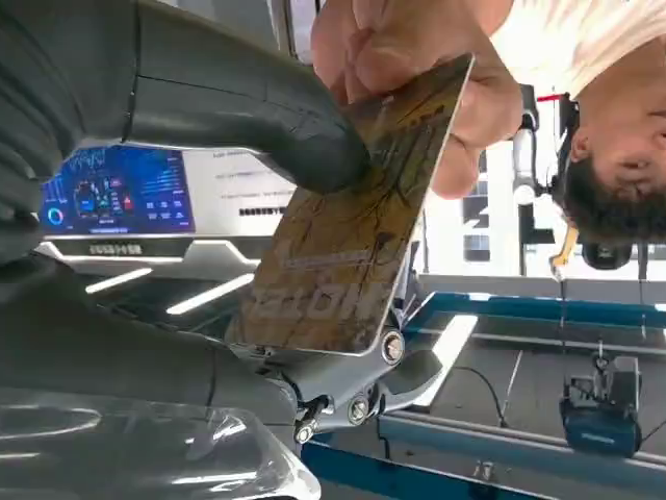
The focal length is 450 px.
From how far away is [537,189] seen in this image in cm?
180.7

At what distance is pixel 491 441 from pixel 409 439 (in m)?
0.447

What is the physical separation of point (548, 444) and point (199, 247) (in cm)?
542.9

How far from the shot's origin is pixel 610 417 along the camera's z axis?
1781 mm

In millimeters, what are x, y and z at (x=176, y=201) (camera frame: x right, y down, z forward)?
(-2196, -679, 6396)

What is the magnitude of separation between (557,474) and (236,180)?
5065 millimetres

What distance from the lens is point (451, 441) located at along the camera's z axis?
2.277m

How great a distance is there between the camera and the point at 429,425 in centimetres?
233.7

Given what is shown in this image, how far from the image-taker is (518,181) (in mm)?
1851

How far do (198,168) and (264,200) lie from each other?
1085 millimetres

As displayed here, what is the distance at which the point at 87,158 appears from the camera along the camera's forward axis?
656.8cm

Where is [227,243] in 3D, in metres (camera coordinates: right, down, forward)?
(-1.472, -0.093, 6.354)

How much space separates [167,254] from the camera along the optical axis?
6720 mm

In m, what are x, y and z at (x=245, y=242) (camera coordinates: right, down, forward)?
(-1.209, -0.106, 6.272)

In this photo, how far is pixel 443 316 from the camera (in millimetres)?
4250

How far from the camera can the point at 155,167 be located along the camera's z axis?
20.752ft
